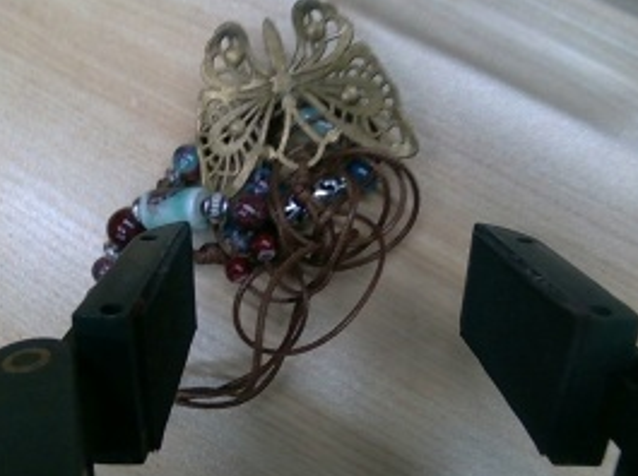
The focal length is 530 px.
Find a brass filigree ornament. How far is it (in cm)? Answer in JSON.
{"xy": [282, 104], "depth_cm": 11.0}
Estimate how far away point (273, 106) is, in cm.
11.1
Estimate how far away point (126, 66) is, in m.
0.127
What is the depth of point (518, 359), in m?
0.081
